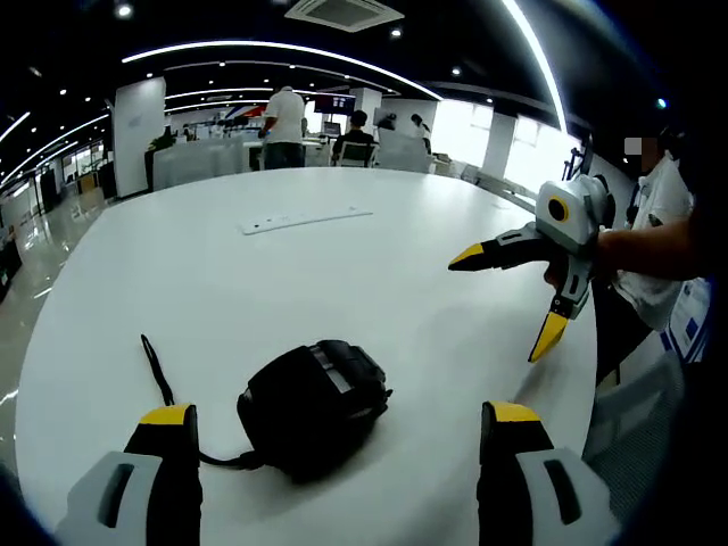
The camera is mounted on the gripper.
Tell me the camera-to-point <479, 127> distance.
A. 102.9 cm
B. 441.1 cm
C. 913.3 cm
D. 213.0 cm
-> B
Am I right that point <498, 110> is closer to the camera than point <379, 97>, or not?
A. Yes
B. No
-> A
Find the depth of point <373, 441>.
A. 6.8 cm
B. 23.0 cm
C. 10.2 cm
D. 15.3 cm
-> D
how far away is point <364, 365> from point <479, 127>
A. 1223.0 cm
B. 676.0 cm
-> B
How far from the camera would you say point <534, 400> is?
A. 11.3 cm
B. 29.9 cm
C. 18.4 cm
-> C
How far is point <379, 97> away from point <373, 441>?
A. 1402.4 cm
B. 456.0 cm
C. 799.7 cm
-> C
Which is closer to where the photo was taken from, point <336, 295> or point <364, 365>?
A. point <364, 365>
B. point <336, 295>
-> A
